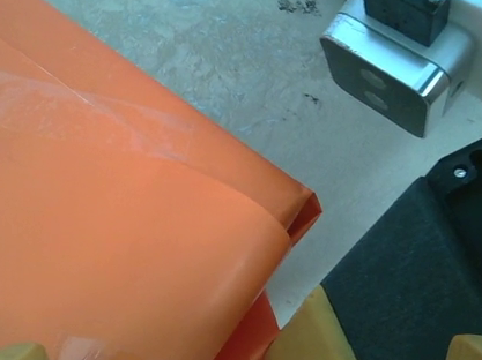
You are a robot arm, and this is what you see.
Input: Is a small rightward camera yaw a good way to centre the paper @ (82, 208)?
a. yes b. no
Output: b
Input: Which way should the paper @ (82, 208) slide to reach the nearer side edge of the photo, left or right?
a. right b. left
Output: b
